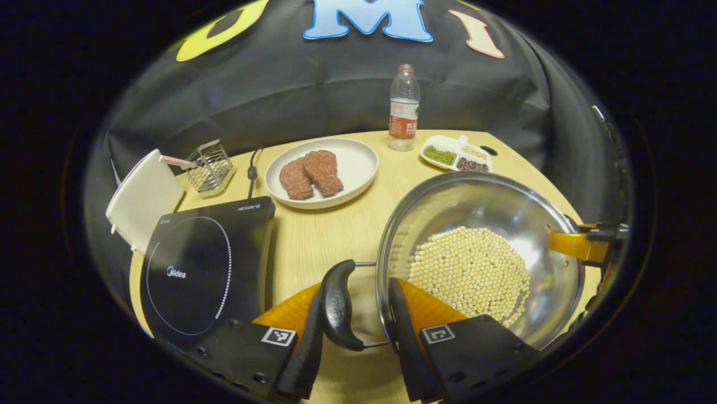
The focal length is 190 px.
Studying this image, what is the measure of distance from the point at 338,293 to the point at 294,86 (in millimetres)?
517

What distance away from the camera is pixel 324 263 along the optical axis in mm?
215

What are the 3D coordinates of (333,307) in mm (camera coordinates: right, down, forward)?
(-16, 77, 99)

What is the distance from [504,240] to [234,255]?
36.3 centimetres

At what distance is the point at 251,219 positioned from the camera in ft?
0.668

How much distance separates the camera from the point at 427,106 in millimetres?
466

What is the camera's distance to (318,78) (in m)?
0.368

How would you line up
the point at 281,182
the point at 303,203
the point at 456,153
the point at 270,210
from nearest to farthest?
the point at 270,210 < the point at 303,203 < the point at 281,182 < the point at 456,153

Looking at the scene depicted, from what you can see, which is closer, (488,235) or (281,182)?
(488,235)

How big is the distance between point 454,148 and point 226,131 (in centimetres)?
62.7

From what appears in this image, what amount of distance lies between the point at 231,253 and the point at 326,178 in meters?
0.204

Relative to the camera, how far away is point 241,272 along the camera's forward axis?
148mm

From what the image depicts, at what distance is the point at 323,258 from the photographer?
22.1cm

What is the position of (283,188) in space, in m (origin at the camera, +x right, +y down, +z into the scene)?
(-0.139, -0.029, 0.317)

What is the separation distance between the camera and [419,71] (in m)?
0.378

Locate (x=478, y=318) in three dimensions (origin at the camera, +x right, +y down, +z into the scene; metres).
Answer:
(0.064, 0.070, 0.061)

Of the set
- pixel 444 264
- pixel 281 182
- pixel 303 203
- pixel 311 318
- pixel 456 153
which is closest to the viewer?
pixel 311 318

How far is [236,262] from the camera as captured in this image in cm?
15.6

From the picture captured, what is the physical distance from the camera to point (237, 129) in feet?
1.343

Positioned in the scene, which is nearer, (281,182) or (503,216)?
(503,216)

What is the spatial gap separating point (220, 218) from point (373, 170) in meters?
0.270

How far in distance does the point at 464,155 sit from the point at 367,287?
1.205 feet

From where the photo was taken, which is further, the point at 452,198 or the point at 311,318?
the point at 452,198
